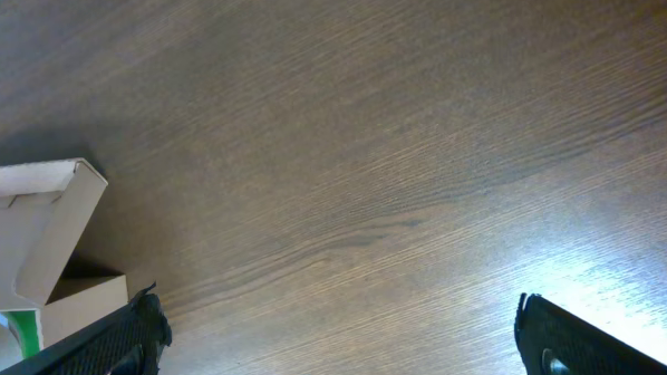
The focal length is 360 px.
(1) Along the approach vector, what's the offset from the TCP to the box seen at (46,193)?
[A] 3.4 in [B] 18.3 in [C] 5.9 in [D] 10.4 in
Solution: [D] 10.4 in
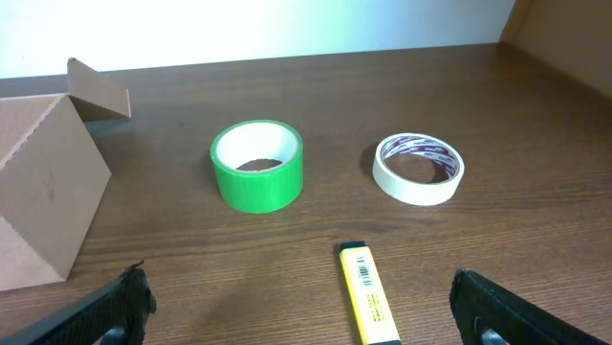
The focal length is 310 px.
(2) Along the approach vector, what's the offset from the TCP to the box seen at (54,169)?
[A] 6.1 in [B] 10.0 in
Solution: [A] 6.1 in
